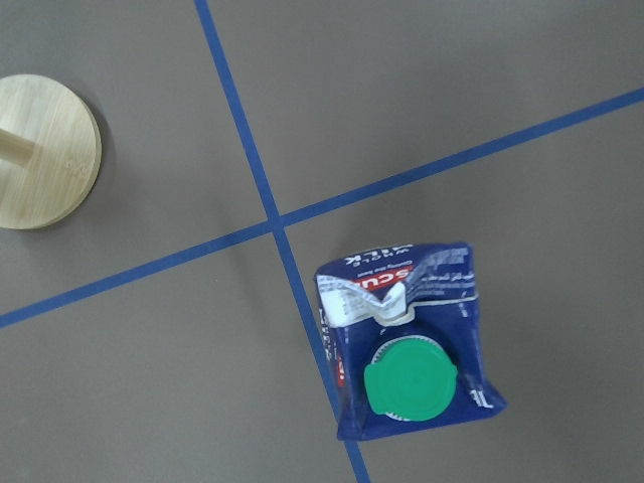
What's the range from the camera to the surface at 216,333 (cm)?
Roughly 38.0 centimetres
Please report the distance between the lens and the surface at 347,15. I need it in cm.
Roughly 38.9 centimetres
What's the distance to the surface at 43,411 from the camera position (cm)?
Roughly 38.3 centimetres
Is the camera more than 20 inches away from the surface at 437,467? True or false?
False
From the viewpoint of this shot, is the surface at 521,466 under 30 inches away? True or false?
True
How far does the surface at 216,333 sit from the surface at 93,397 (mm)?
Roughly 115 millimetres
